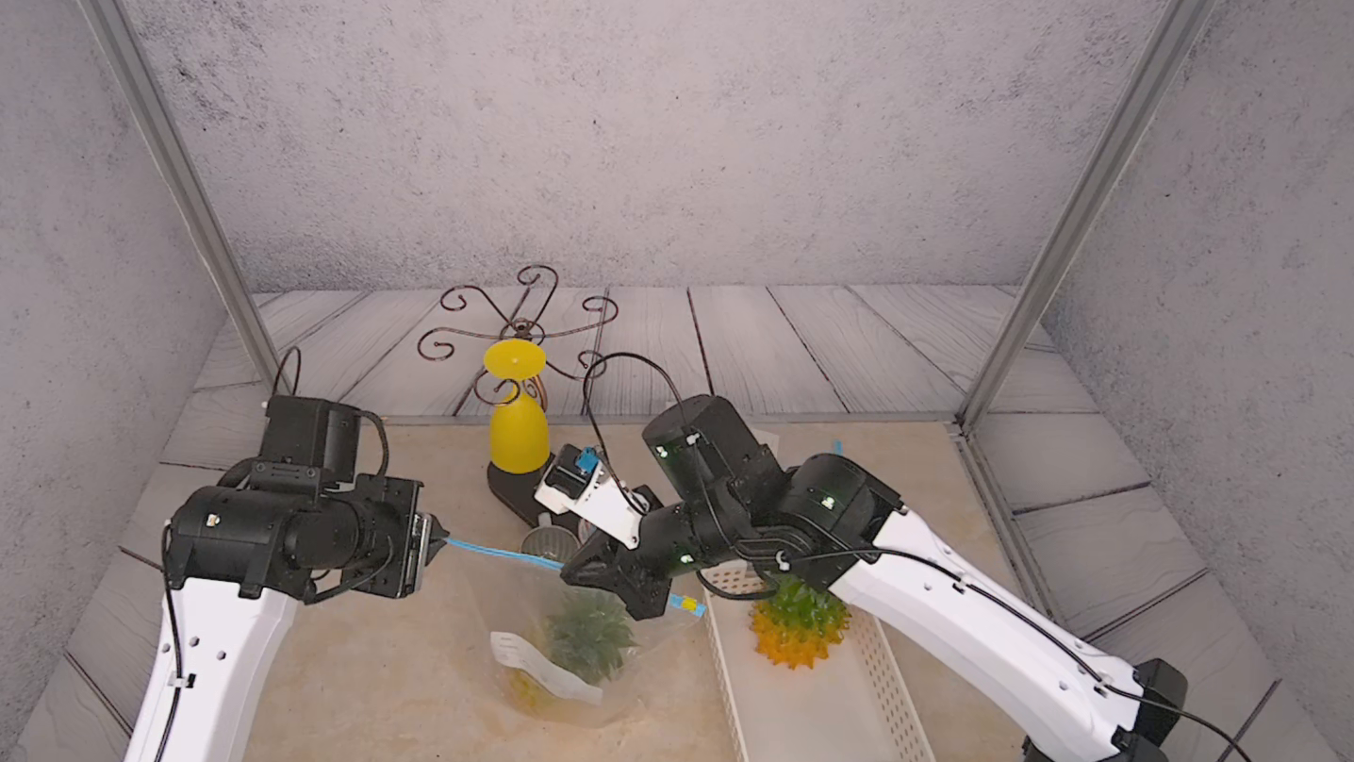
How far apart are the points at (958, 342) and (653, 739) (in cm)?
80.1
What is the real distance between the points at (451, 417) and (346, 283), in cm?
29.9
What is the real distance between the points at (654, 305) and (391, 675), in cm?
66.0
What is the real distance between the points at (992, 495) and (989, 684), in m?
0.842
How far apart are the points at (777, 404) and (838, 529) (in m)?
0.826
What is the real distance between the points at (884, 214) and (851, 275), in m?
0.103
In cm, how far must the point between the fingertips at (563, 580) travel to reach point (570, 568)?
2.6
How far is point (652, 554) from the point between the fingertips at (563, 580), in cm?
11.5
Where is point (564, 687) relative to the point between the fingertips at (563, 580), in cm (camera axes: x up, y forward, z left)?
-13.0, 10.6, 0.4
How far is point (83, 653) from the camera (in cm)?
74.9
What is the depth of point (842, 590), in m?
0.470
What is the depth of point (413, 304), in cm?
109.4
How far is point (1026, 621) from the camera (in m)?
0.441
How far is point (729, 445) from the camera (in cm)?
49.5
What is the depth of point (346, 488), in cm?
55.0
